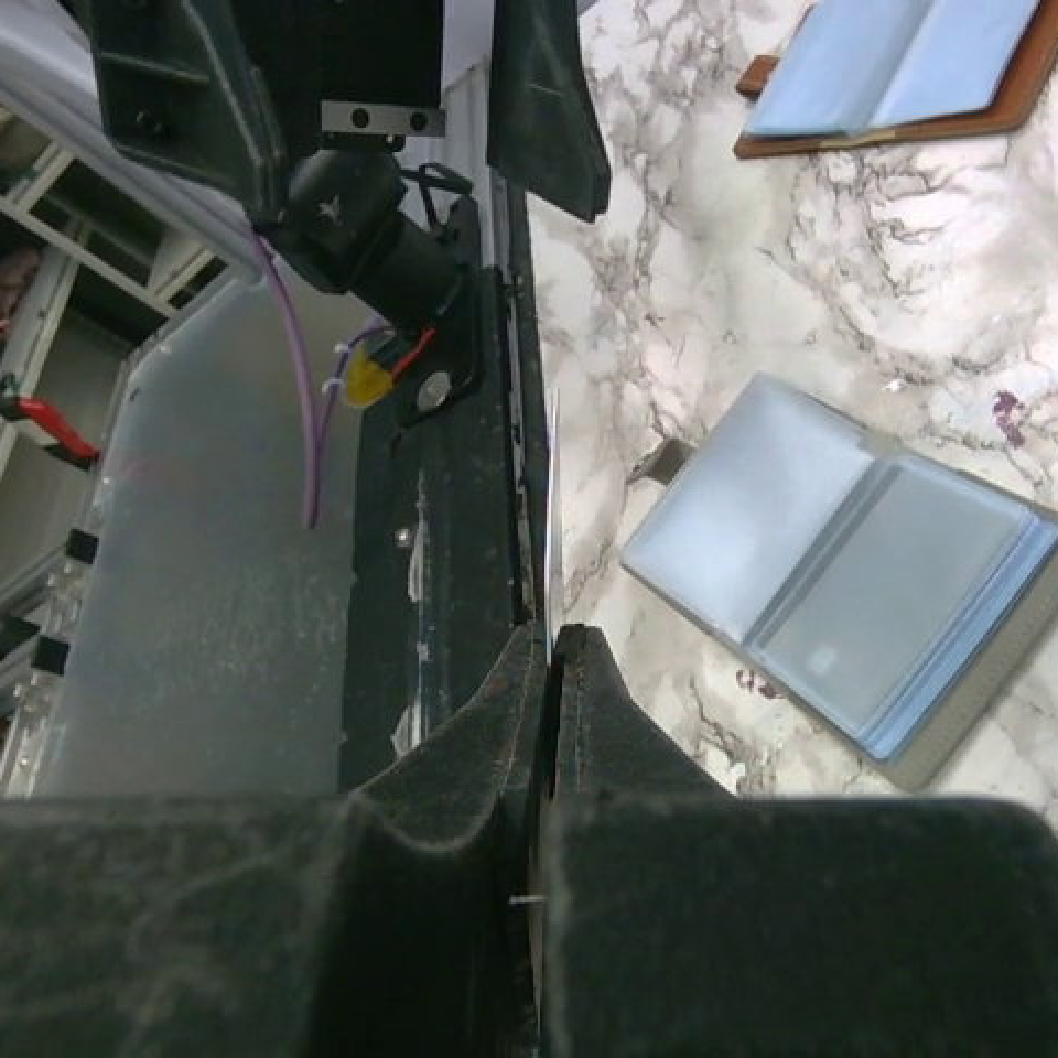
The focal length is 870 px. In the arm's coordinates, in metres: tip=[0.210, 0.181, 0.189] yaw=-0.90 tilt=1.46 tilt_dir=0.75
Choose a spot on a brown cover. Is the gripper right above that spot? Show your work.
Brown cover: pixel (1030, 80)
Going straight down, the gripper lands at: (909, 844)
Gap right in the image ≈ 0.117 m
Gap up in the image ≈ 0.293 m
Image right, in the arm's axes = (cos(yaw), sin(yaw)) = (cos(-0.90), sin(-0.90)) = (0.622, -0.783)
Image up, in the arm's axes = (-sin(yaw), cos(yaw)) = (0.783, 0.622)
Move = gap right × image right + gap up × image up = 0.117 × (0.622, -0.783) + 0.293 × (0.783, 0.622) = (0.302, 0.091) m
Target = tip + move = (0.210, 0.181) + (0.302, 0.091) = (0.512, 0.272) m
Distance to move = √(0.302² + 0.091²) = 0.315 m
Lined up (within 0.02 m)? 0.315 ≥ 0.02, so no
